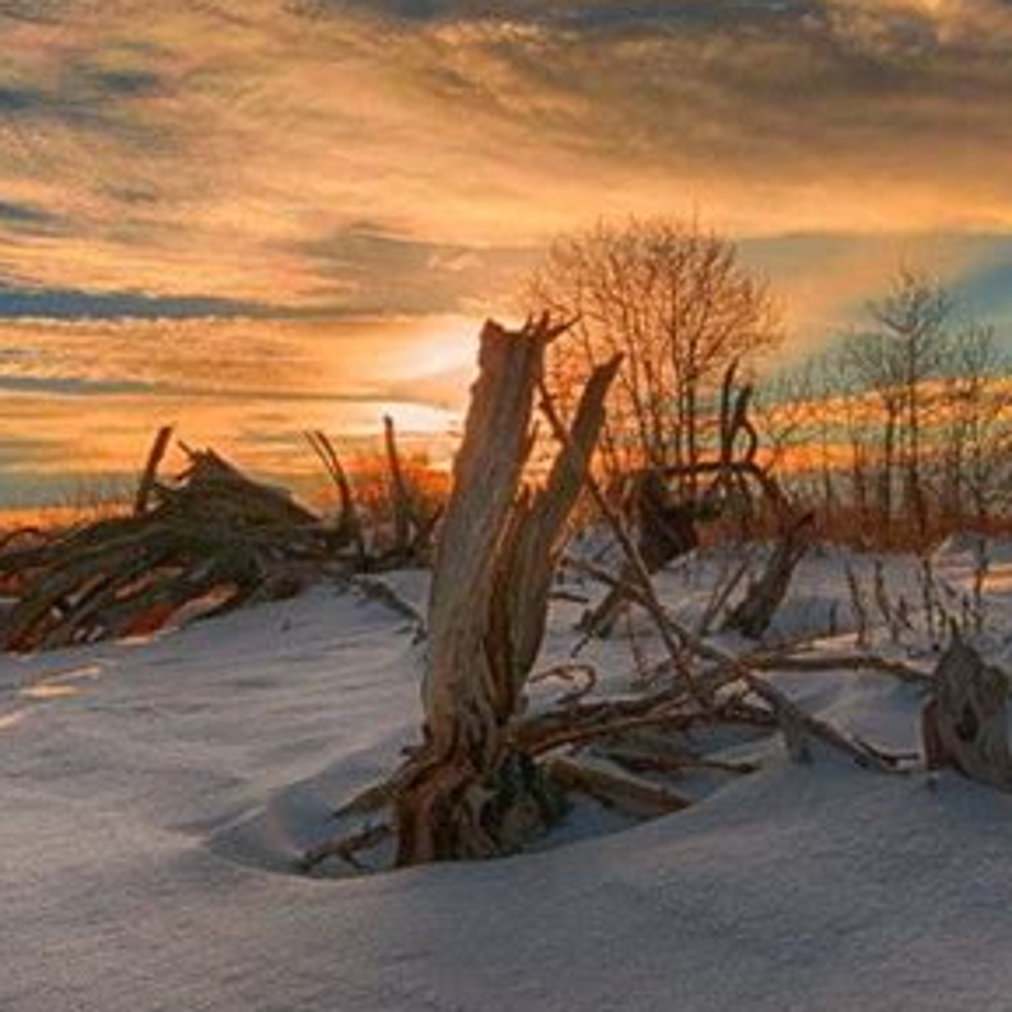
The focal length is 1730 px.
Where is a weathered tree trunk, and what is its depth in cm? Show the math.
Pixel: (495, 611)
Endpoints: (453, 856), (537, 316)
Apparent size = sqrt((537 - 453)**2 + (856 - 316)**2) = 546 px
Real size ~ 115.0 cm
Depth = focal length * real size / apparent size = 1730 * 115.0 / 546 = 364.4 cm
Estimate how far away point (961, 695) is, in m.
3.279
